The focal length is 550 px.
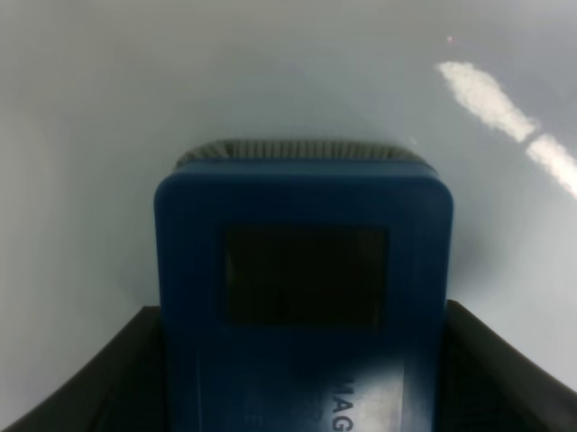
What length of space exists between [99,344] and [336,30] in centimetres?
9.4

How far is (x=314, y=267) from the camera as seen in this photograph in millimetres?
104

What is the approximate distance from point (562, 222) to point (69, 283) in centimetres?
11.6

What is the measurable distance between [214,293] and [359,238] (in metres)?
0.03

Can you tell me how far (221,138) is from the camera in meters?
0.12

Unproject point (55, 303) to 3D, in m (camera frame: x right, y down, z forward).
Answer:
(-0.058, 0.021, 0.136)

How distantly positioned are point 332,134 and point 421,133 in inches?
0.76

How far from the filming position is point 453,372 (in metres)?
0.10

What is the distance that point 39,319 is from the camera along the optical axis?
0.14 metres

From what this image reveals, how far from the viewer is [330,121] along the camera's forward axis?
0.394 ft

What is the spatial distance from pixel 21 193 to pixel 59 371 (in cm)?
4.7

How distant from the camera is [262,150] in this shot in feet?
0.40

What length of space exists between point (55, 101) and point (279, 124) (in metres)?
0.05

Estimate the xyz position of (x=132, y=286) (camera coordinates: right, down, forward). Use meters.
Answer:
(-0.038, 0.017, 0.133)

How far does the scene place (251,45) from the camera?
116 mm

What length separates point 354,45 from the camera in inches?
4.55

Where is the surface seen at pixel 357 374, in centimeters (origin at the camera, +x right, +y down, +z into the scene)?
(1.3, 3.1, 10.9)

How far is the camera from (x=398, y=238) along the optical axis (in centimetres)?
10.3
